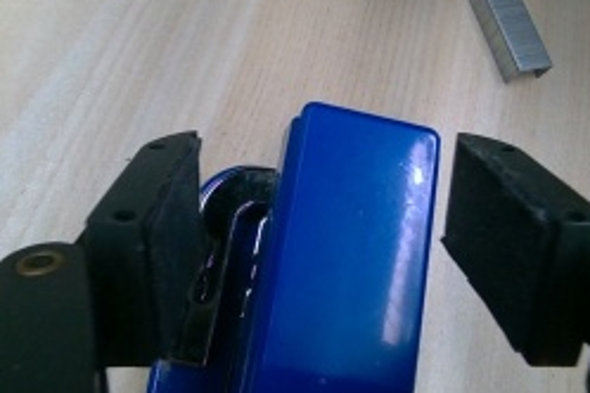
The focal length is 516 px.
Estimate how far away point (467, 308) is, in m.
0.134
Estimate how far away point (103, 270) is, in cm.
7.0
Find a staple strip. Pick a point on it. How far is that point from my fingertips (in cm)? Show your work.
Where the fingertips would meet: pixel (339, 182), depth ≈ 11.2 cm
Staple strip: pixel (508, 24), depth ≈ 15.9 cm
Forward = object depth − fingertip depth = 15.9 − 11.2 = 4.7 cm
Right of the fingertips ≈ 5.6 cm
Down from the fingertips ≈ -4.8 cm
Total distance = √(forward² + right² + down²) = √(4.7² + 5.6² + (-4.8)²) = 8.7 cm
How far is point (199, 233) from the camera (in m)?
0.097
